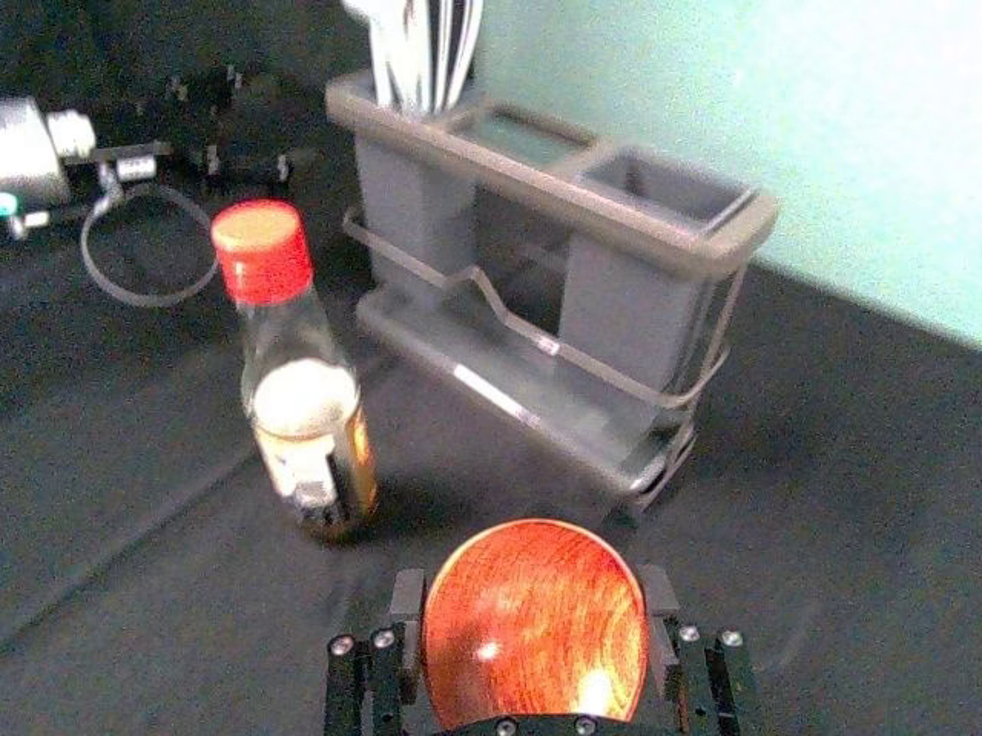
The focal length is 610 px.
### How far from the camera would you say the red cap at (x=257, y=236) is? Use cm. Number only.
19.9

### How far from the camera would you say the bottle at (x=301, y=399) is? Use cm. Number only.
24.1

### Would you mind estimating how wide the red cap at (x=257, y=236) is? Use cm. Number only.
2.8

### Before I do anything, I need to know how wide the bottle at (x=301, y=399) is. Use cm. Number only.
4.2

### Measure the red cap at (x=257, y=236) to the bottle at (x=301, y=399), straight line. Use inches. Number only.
2.8

